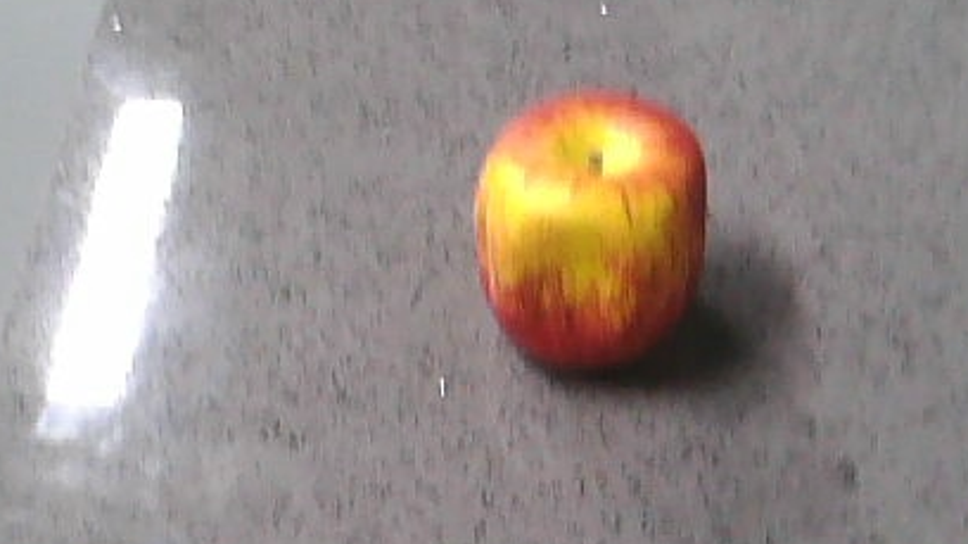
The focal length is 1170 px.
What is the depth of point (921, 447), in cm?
32.9
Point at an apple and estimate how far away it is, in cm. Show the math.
Location: (589, 188)
Edge pixels: (590, 91), (590, 367)
Span in the image = 367 - 91 = 276 px
Actual span ~ 8.1 cm
Distance from the camera = focal length * actual span / span in the image = 1170 * 8.1 / 276 = 34.3 cm
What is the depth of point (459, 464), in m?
0.338
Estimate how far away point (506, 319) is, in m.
0.342
